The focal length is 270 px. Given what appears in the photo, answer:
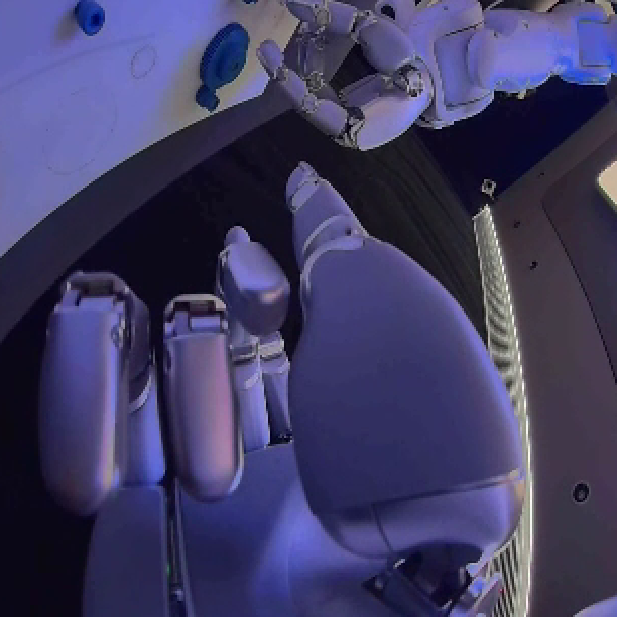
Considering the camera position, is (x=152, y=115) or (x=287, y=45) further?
(x=287, y=45)

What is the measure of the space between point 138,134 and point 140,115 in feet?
0.058

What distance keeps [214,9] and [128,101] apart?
0.318ft

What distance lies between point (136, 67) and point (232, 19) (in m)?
0.107

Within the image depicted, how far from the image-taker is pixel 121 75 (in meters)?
0.140

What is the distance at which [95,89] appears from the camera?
128 mm

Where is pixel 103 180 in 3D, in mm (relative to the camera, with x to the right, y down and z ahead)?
(-205, -98, 213)

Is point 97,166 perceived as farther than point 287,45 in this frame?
No

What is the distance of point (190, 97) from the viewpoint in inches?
9.23

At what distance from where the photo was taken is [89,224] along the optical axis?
23.0 cm

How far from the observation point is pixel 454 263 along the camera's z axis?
1961 mm

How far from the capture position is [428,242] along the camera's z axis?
1.731m

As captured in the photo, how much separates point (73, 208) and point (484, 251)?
122.74 inches

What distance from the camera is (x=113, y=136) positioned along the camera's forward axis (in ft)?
0.581

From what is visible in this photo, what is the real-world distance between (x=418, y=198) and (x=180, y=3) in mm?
1964

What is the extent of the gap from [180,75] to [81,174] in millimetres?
114

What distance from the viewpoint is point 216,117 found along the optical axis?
0.332 meters

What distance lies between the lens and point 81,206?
0.666 ft

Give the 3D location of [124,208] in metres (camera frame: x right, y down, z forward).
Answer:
(-0.221, -0.092, 0.272)

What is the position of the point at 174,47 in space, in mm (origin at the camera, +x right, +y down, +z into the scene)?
(-112, -168, 164)
